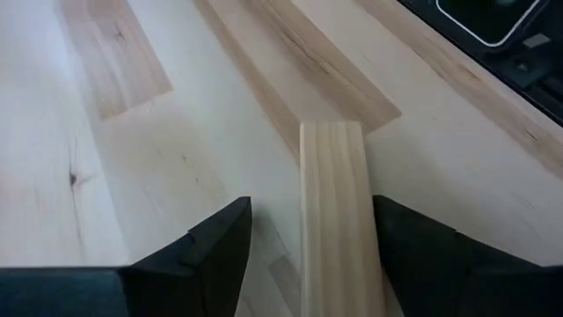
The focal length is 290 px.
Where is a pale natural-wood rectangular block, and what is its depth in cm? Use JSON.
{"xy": [337, 219], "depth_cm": 9.5}
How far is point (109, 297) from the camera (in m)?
0.036
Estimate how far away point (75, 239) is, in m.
0.109
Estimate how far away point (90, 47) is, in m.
0.159
